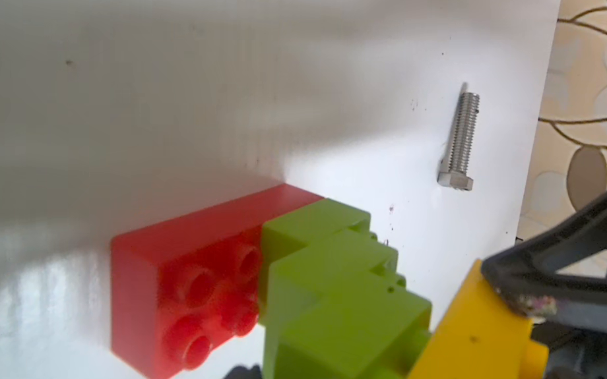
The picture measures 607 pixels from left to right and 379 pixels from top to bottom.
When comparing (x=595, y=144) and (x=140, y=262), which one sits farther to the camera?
(x=595, y=144)

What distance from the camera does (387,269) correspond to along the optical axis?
119 millimetres

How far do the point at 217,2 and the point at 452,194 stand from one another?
9.56 inches

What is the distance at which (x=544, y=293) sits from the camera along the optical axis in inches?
3.93

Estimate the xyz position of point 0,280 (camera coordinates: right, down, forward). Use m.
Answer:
(-0.059, 0.016, 0.108)

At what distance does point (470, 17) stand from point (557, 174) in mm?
445

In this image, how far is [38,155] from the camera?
0.106 metres

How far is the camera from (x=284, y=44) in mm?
148

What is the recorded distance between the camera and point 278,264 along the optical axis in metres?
0.116

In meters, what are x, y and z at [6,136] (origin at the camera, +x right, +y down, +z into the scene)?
(-0.055, -0.010, 0.101)

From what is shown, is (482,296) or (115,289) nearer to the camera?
(482,296)

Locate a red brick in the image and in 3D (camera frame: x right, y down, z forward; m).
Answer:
[183, 286], at (-0.026, 0.021, 0.117)

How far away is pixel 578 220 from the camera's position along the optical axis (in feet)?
0.412

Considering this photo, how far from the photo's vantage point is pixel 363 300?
0.335 feet

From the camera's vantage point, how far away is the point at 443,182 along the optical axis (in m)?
0.288

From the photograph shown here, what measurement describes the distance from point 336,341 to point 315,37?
104mm

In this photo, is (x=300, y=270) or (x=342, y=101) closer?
(x=300, y=270)

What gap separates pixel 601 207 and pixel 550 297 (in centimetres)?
6.9
